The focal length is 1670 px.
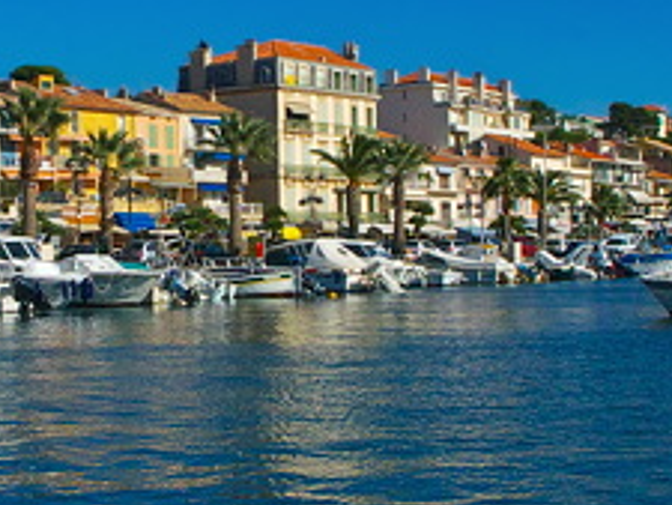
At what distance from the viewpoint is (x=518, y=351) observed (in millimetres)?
39165

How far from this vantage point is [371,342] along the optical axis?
42119mm

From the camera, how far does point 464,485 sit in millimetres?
19513

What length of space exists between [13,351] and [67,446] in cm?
1610

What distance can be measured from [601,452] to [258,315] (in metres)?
32.7

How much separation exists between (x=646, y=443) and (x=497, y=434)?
207 centimetres

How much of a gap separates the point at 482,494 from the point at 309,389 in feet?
36.9

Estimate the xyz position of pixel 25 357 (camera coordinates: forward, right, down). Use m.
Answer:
(36.07, -6.77, 2.29)

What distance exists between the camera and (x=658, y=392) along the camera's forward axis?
97.0 ft

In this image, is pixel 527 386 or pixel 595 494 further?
pixel 527 386

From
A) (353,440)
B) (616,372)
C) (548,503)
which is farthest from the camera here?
(616,372)

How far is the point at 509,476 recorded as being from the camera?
66.2 ft

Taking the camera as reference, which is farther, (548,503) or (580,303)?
(580,303)

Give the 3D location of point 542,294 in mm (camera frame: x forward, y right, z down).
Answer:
(72887, 8753, 1787)

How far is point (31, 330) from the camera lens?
45362 mm

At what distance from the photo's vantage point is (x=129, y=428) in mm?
23918

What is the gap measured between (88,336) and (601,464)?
78.5 feet

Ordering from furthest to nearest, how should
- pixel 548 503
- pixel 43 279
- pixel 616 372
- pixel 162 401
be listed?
pixel 43 279 → pixel 616 372 → pixel 162 401 → pixel 548 503

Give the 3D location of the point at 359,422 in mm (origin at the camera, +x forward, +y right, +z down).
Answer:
(25161, 346, 2543)

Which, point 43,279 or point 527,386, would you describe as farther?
point 43,279

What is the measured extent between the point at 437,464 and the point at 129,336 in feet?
75.9

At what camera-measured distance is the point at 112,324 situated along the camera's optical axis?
48350mm

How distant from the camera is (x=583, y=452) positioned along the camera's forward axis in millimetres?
22176
